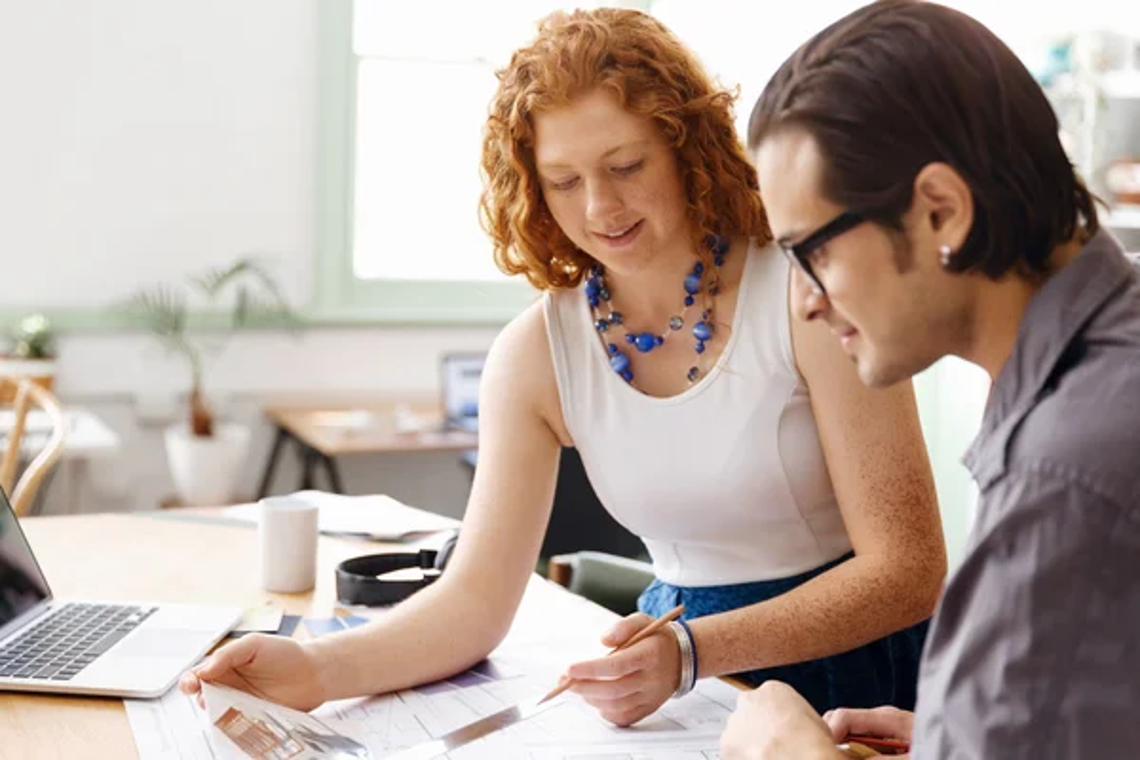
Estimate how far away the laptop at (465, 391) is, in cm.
403.5
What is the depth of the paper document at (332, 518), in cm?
206.2
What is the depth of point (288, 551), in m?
1.64
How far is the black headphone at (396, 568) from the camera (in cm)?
162.8
